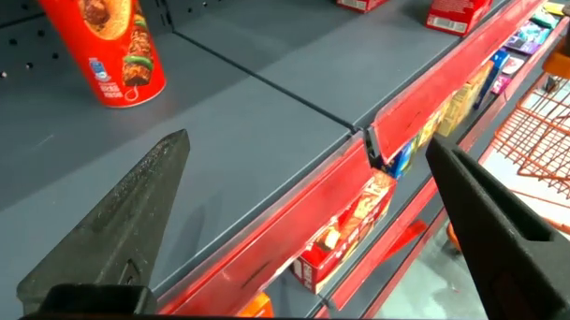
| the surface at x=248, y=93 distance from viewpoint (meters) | 0.27 |
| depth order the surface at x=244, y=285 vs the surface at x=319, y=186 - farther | surface at x=319, y=186 |
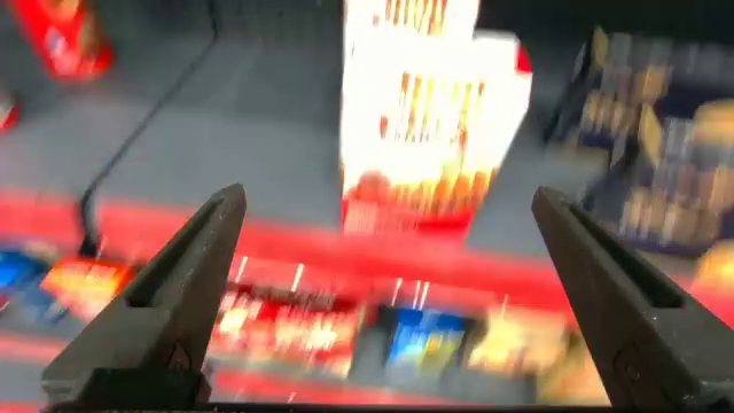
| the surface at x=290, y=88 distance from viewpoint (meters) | 0.38 |
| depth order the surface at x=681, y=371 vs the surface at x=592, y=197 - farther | surface at x=592, y=197 |
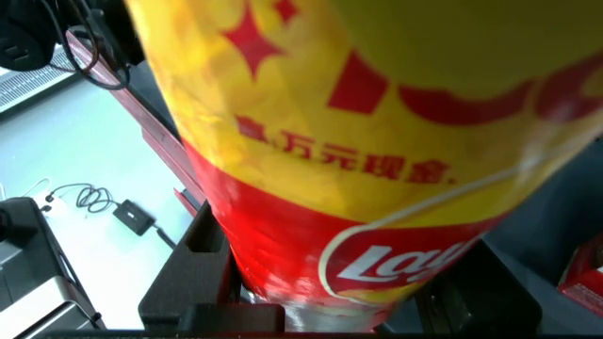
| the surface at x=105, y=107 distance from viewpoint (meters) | 1.92 |
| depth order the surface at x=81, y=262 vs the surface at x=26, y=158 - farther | surface at x=26, y=158 |
